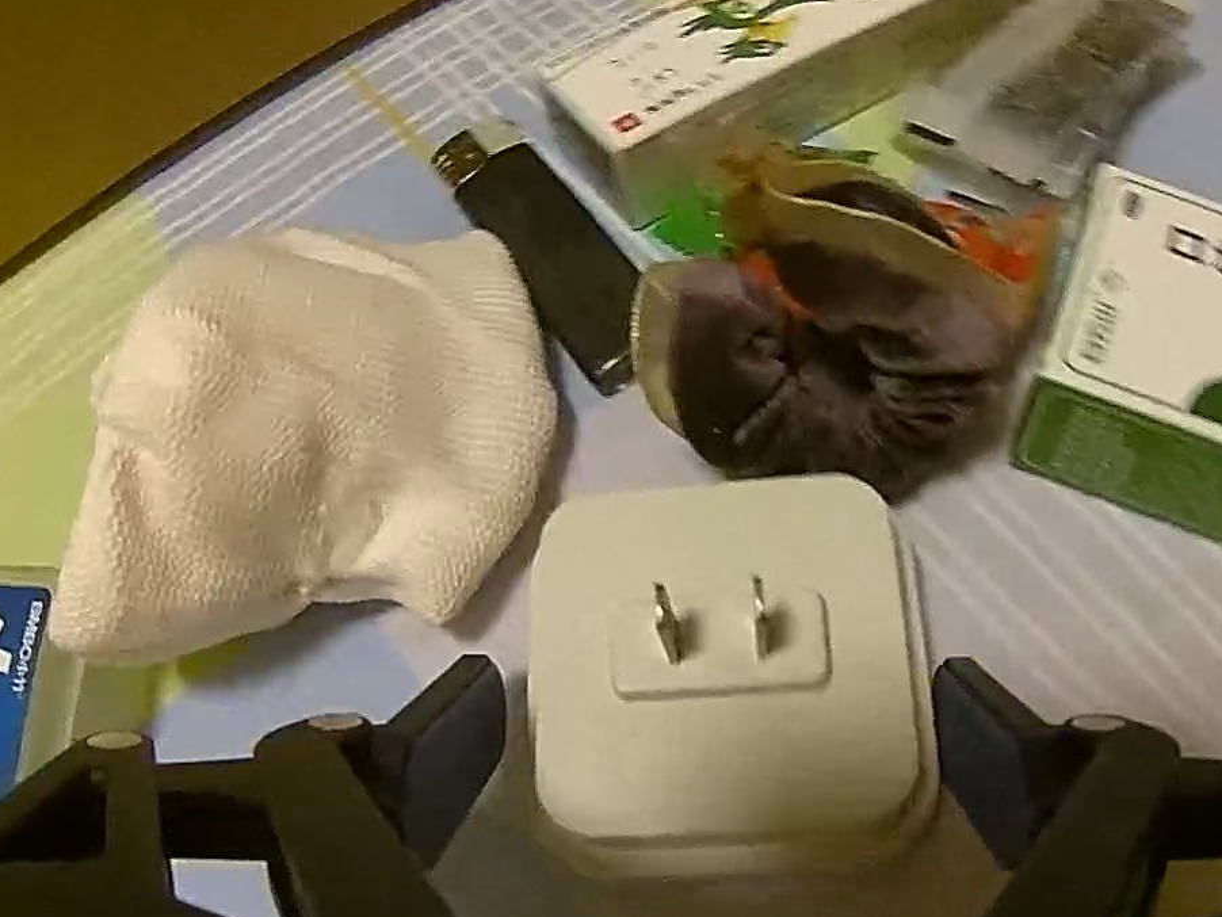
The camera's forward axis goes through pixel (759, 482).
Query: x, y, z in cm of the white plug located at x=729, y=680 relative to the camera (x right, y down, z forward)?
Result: 0.1, 3.4, 13.7
